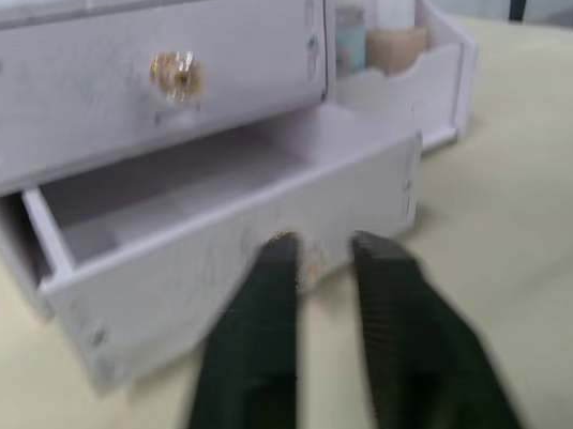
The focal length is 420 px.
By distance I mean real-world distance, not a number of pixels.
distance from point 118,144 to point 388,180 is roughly 11 cm
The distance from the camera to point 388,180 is 18 cm.
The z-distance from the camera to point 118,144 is 17 cm.
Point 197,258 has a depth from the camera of 14 cm.
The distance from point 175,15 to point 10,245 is 11 cm.
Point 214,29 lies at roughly 17 cm from the camera.
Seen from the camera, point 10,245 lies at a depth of 17 cm.
